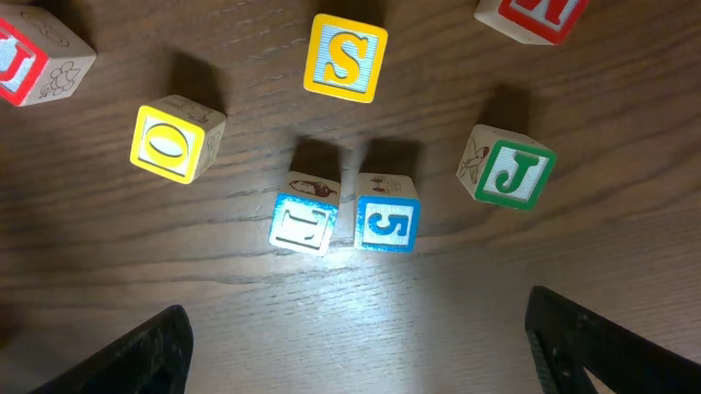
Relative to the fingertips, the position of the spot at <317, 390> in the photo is lower.
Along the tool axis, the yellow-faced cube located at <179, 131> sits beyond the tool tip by 3 in.
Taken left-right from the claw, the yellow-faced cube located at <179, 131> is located 3 in left.
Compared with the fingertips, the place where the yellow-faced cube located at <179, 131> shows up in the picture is higher.
